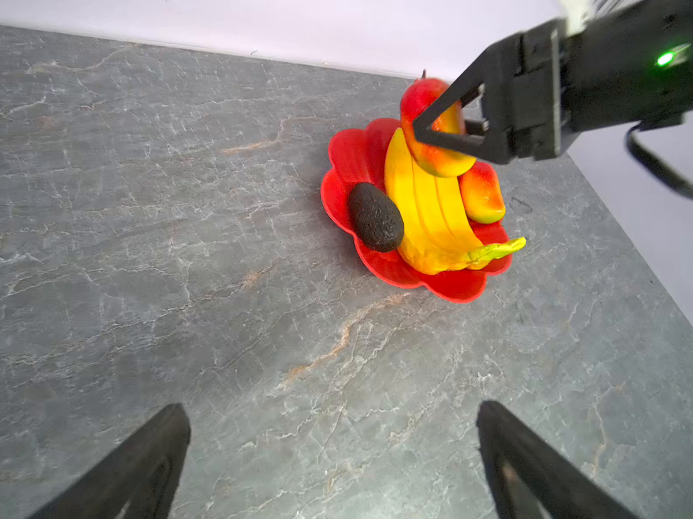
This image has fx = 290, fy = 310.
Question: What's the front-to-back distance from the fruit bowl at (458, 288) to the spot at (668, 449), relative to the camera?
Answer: Roughly 5.7 cm.

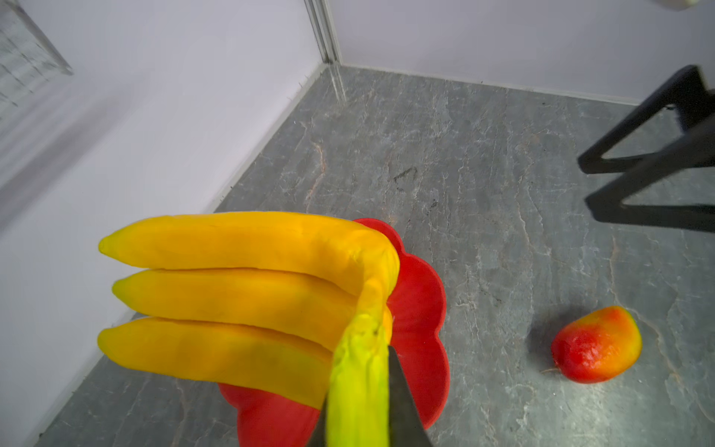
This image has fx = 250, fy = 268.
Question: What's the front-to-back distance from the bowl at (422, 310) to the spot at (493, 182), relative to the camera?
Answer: Roughly 8.9 cm.

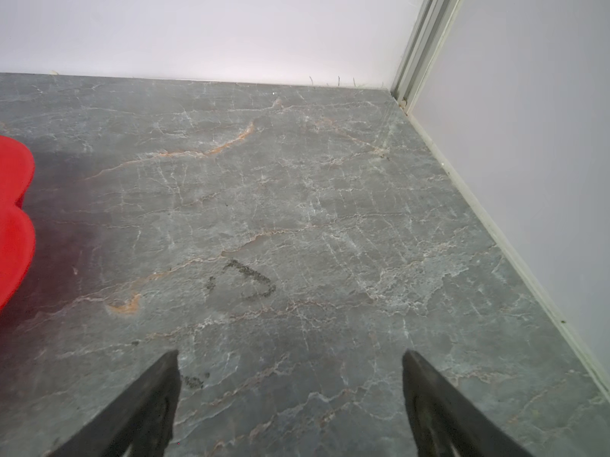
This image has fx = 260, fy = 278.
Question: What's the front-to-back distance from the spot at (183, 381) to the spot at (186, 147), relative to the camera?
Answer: Roughly 11.5 cm.

